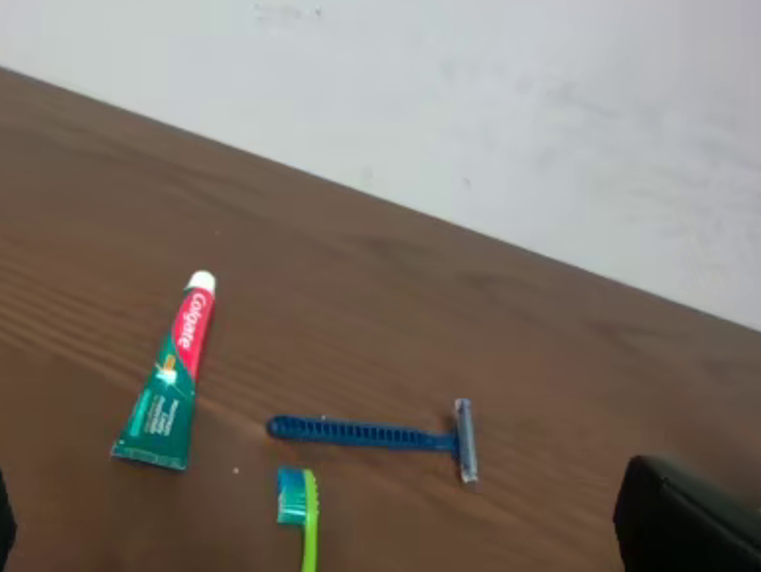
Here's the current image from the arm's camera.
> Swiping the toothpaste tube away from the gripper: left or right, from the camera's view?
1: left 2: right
1
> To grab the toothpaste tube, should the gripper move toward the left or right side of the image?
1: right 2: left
2
